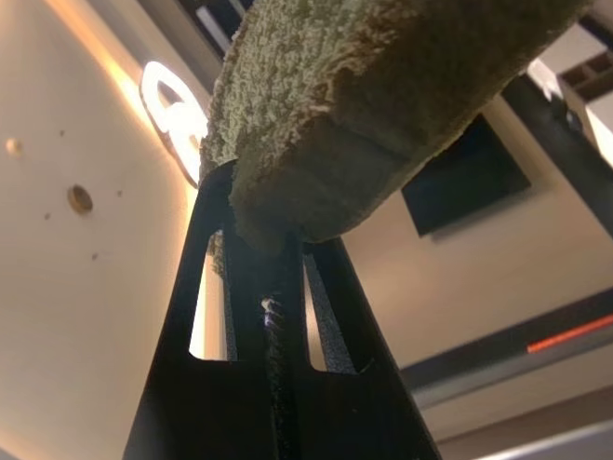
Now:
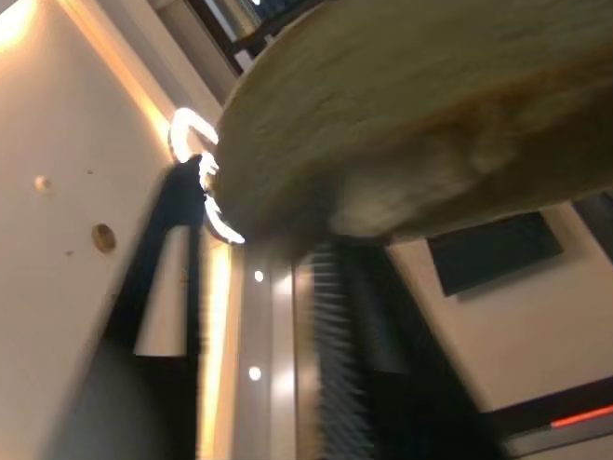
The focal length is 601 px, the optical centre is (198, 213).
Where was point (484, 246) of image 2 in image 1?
[454, 186]
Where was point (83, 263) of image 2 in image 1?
[62, 226]
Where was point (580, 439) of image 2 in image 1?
[556, 360]
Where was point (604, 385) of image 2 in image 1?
[575, 307]
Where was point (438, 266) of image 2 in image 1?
[411, 211]
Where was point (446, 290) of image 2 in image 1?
[421, 232]
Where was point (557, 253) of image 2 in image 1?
[525, 188]
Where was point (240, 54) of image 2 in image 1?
[200, 11]
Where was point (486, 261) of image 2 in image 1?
[457, 200]
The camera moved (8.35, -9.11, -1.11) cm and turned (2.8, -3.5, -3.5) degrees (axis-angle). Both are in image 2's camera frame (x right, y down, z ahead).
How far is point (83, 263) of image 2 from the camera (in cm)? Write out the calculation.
Match in image 1: (62, 226)
Lens distortion: small
Corrected for the turn = (62, 226) rotated by (-2.8, 3.5, 3.5) degrees = (98, 248)
Disparity in x = 98 − 83 = 15 px
Pixels from centre = 98 − 198 = -100 px
Depth = (focal length × move right − pixels from centre × move ahead) / disparity = (601 × 8.35 − (-100) × (-1.11)) / 15 = (5018.35 − 111) / 15 = 4907.35 / 15 = 327.2 cm
